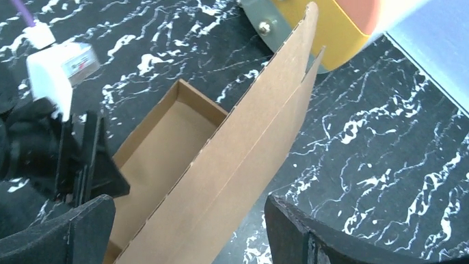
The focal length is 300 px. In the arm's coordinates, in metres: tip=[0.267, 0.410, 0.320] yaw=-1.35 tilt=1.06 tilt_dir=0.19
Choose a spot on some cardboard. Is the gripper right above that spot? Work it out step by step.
Cardboard: at (199, 167)
Spot straight below the gripper: (185, 215)
Offset right in the image: about 0.008 m
Offset up in the image: about 0.024 m
Image right, in the arm's axes = (cos(yaw), sin(yaw)) = (cos(-1.35), sin(-1.35)) = (0.219, -0.976)
Image up, in the arm's axes = (-sin(yaw), cos(yaw)) = (0.976, 0.219)
Move = offset right * image right + offset up * image up = 0.008 * (0.219, -0.976) + 0.024 * (0.976, 0.219) = (0.025, -0.003) m
Goal = tip + move = (0.267, 0.410) + (0.025, -0.003) = (0.292, 0.407) m
Length of the move = sqrt(0.025^2 + (-0.003)^2) = 0.025 m
Lined up (within 0.02 m)? 0.025 >= 0.02, so no
